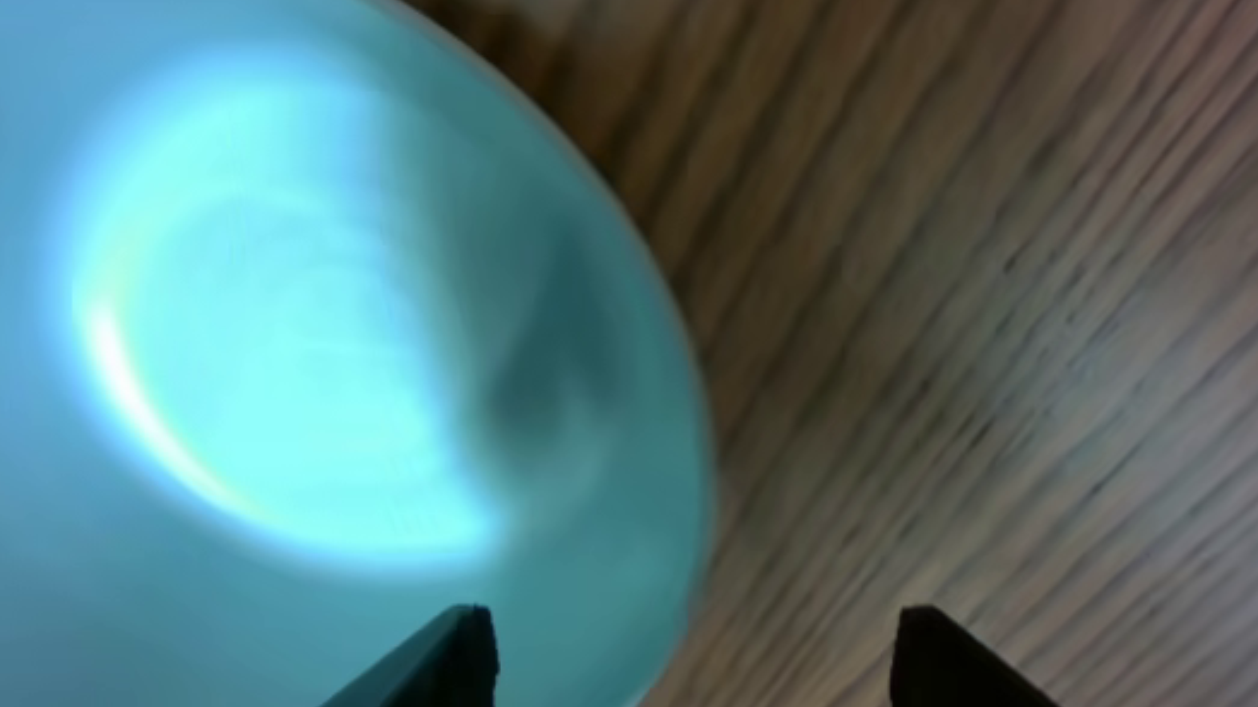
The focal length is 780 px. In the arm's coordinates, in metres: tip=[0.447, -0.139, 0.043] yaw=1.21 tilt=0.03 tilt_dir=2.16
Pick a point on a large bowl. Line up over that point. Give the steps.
Large bowl: pixel (311, 397)
Spot straight below the gripper: (677, 471)
Gap right in the image ≈ -0.063 m
Gap up in the image ≈ 0.011 m
Image right, in the arm's axes = (cos(yaw), sin(yaw)) = (cos(1.21), sin(1.21)) = (0.353, 0.936)
Image up, in the arm's axes = (-sin(yaw), cos(yaw)) = (-0.936, 0.353)
Move = gap right × image right + gap up × image up = -0.063 × (0.353, 0.936) + 0.011 × (-0.936, 0.353) = (-0.033, -0.055) m
New position = tip + move = (0.447, -0.139) + (-0.033, -0.055) = (0.414, -0.194) m
Length of the move = √((-0.033)² + (-0.055)²) = 0.064 m
Lined up to begin with (within 0.02 m)? 0.064 ≥ 0.02, so no
